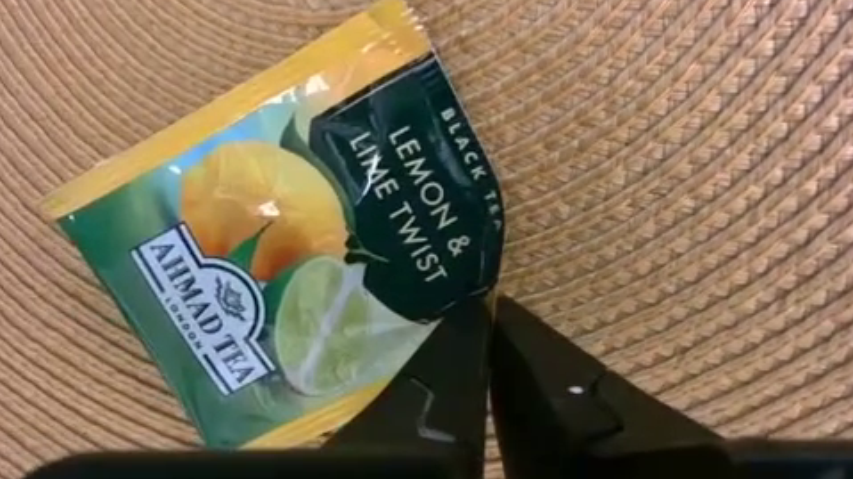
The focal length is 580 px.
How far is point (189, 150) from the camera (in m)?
0.107
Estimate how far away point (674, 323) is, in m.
0.103
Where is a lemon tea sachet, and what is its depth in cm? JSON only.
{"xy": [285, 232], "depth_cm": 10.6}
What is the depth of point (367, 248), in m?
0.105
